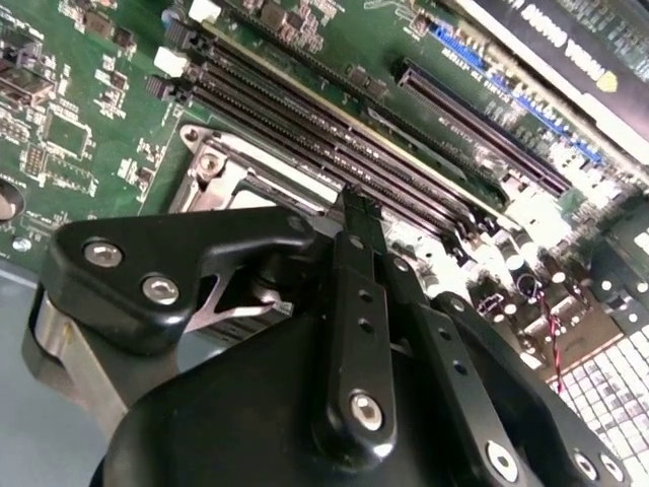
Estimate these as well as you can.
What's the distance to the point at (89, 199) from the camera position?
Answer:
18.8 cm
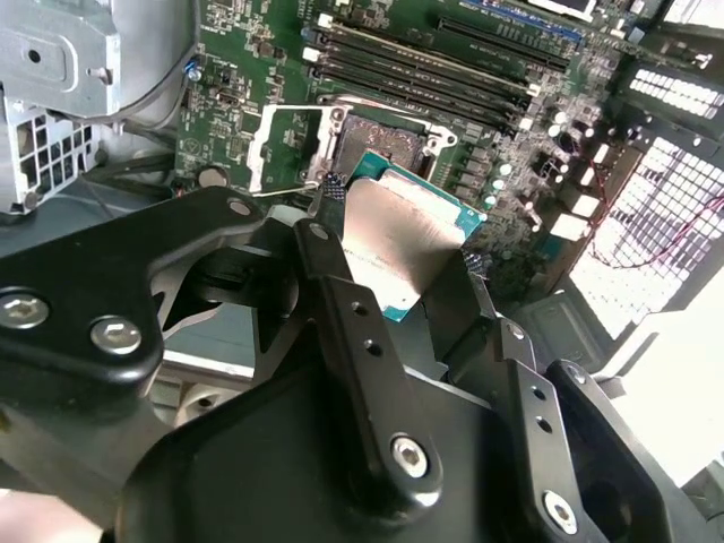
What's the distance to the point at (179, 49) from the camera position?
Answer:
30.1 cm
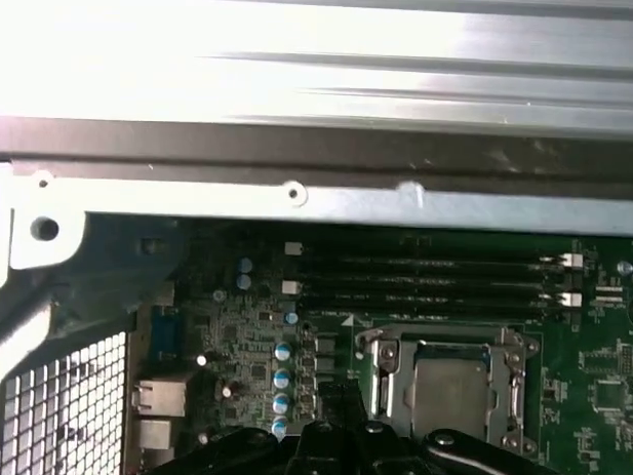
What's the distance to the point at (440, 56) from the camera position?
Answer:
25.4 cm
